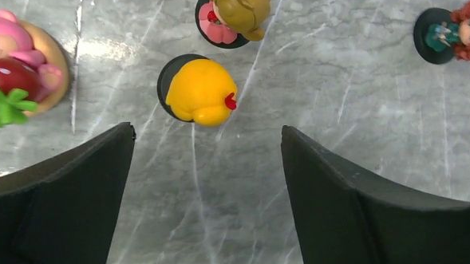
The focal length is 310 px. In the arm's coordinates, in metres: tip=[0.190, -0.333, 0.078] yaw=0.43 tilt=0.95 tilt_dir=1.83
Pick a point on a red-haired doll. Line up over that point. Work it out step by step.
Red-haired doll: at (452, 36)
Going straight down, the gripper lands at: (188, 123)
Gap right in the picture ≈ 0.190 m
Gap up in the picture ≈ 0.066 m
Picture right, in the arm's axes = (cos(yaw), sin(yaw)) = (cos(0.43), sin(0.43)) = (0.909, 0.417)
Picture up, in the arm's axes = (-sin(yaw), cos(yaw)) = (-0.417, 0.909)
Move = gap right × picture right + gap up × picture up = 0.190 × (0.909, 0.417) + 0.066 × (-0.417, 0.909) = (0.145, 0.139) m
Target = tip + move = (0.190, -0.333) + (0.145, 0.139) = (0.335, -0.194) m
Length of the move = √(0.145² + 0.139²) = 0.201 m
Lined up already (within 0.02 m)? 0.201 ≥ 0.02, so no
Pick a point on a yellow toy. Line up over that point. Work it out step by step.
Yellow toy: at (198, 91)
Going straight down, the gripper lands at: (188, 123)
Gap right in the picture ≈ -0.003 m
Gap up in the picture ≈ 0.020 m
Picture right, in the arm's axes = (cos(yaw), sin(yaw)) = (cos(0.43), sin(0.43)) = (0.909, 0.417)
Picture up, in the arm's axes = (-sin(yaw), cos(yaw)) = (-0.417, 0.909)
Move = gap right × picture right + gap up × picture up = -0.003 × (0.909, 0.417) + 0.020 × (-0.417, 0.909) = (-0.011, 0.017) m
Target = tip + move = (0.190, -0.333) + (-0.011, 0.017) = (0.179, -0.316) m
Length of the move = √((-0.011)² + 0.017²) = 0.02025 m
Lined up already (within 0.02 m)? 0.02025 ≥ 0.02, so no
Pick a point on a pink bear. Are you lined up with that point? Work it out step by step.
Pink bear: at (5, 71)
Going straight down, the gripper lands at: (188, 123)
Gap right in the picture ≈ -0.096 m
Gap up in the picture ≈ 0.028 m
Picture right, in the arm's axes = (cos(yaw), sin(yaw)) = (cos(0.43), sin(0.43)) = (0.909, 0.417)
Picture up, in the arm's axes = (-sin(yaw), cos(yaw)) = (-0.417, 0.909)
Move = gap right × picture right + gap up × picture up = -0.096 × (0.909, 0.417) + 0.028 × (-0.417, 0.909) = (-0.099, -0.015) m
Target = tip + move = (0.190, -0.333) + (-0.099, -0.015) = (0.091, -0.348) m
Length of the move = √((-0.099)² + (-0.015)²) = 0.100 m
Lined up (within 0.02 m)? 0.100 ≥ 0.02, so no
